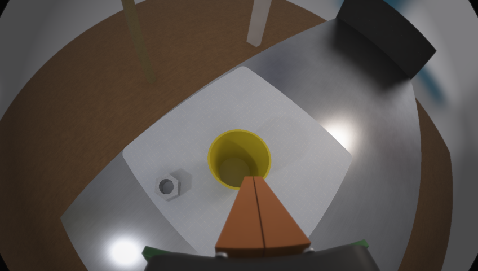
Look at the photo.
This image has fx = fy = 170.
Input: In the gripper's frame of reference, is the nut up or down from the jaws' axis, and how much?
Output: Should be 7.0 cm down.
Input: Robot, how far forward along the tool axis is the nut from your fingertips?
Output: Close to 8.7 cm.
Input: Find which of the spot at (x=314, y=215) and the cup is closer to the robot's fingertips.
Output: the cup
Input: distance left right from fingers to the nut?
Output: Roughly 13.9 cm left.
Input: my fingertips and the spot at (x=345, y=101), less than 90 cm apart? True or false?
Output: True
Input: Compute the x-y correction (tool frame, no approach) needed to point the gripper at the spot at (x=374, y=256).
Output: I'd say 29.6 cm right and 25.0 cm down.
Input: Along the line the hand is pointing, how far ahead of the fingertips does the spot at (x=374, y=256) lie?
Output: Still 1.2 cm.
